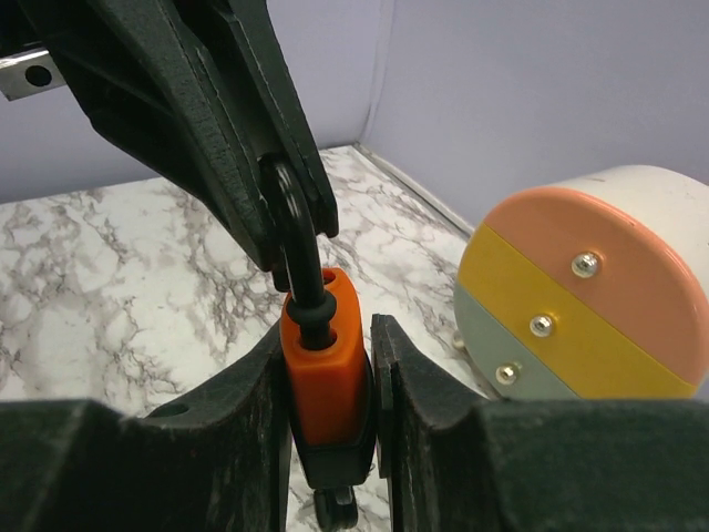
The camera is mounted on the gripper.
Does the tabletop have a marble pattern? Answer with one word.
Yes
Looking at this photo, is the spot at column 100, row 254 or the black shackle seen at column 291, row 238 farther from where the picture was taken?
spot at column 100, row 254
When you look at this picture and think about how far things are from the camera, which would you say is nearer, the spot at column 276, row 410 or the spot at column 566, row 346?
spot at column 276, row 410
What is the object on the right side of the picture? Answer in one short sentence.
It is a rounded white object with a striped front face and shiny metal studs.
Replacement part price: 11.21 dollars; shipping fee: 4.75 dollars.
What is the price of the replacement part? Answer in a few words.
11.21 dollars
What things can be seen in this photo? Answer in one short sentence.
There are black gripper jaws, an orange and black object with a black metal loop, a round striped object with studs, a marbled surface and pale grey walls.
